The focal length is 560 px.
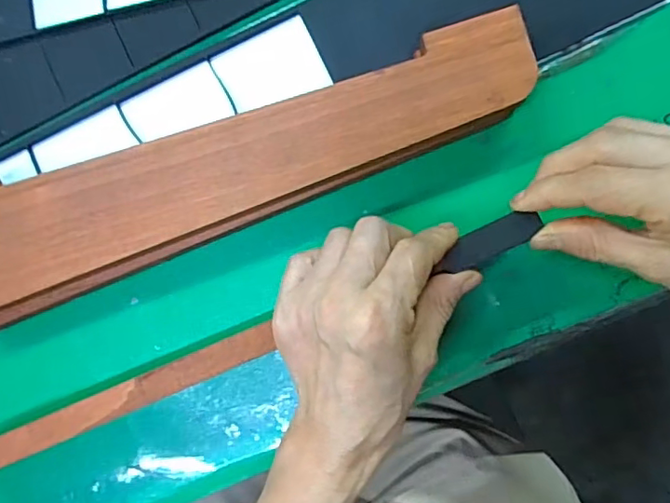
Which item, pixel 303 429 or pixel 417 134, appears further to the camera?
pixel 417 134

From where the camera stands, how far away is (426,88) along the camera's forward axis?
0.299 metres

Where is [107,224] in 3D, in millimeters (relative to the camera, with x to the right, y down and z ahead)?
(-128, -15, 308)

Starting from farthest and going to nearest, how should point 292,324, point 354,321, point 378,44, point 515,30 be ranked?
1. point 378,44
2. point 515,30
3. point 292,324
4. point 354,321

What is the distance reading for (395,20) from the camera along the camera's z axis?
0.338m

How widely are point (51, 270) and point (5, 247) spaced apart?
33 millimetres

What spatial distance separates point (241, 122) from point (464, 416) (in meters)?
0.299

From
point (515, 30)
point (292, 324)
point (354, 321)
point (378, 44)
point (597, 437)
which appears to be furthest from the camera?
point (597, 437)

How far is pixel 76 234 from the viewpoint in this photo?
31.1cm

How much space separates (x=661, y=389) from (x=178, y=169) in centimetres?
93.8

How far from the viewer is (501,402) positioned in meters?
0.776

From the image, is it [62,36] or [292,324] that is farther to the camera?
[62,36]

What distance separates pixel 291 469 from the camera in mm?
259

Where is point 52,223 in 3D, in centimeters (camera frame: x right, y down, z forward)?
(-16.2, -1.6, 31.2)

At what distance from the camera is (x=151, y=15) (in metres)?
0.346

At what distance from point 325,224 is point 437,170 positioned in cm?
7.4

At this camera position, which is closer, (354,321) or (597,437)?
(354,321)

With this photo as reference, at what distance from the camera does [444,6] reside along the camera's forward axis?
13.30 inches

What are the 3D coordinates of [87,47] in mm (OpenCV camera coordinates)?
(-160, -131, 349)

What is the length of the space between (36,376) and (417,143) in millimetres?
273

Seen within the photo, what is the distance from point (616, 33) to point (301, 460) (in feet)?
0.965

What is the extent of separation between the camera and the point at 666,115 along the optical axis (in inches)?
12.99

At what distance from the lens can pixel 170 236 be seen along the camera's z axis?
0.310 m
